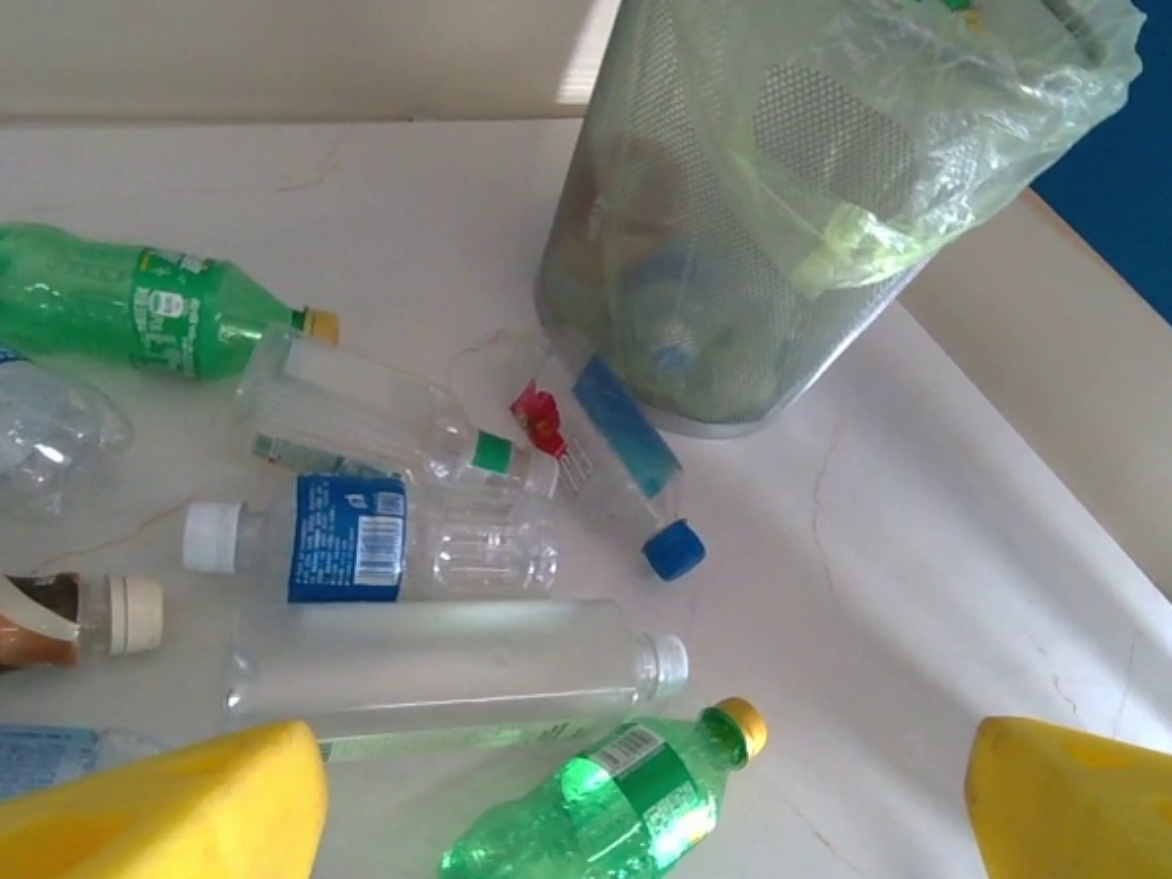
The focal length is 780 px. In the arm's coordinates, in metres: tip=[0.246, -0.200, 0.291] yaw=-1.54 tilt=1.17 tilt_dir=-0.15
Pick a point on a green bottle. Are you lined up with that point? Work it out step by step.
Green bottle: at (554, 858)
Where the gripper would land if lowered vertically: below the image
Error right in the image ≈ 0.056 m
Error up in the image ≈ 0.041 m
Image right, in the arm's axes = (cos(yaw), sin(yaw)) = (cos(-1.54), sin(-1.54)) = (0.031, -1.000)
Image up, in the arm's axes = (-sin(yaw), cos(yaw)) = (1.000, 0.031)
Move = error right * image right + error up * image up = 0.056 * (0.031, -1.000) + 0.041 * (1.000, 0.031) = (0.043, -0.055) m
Goal = tip + move = (0.246, -0.200) + (0.043, -0.055) = (0.289, -0.255) m
Length of the move = sqrt(0.043^2 + (-0.055)^2) = 0.070 m
Lined up (within 0.02 m)? 0.070 >= 0.02, so no
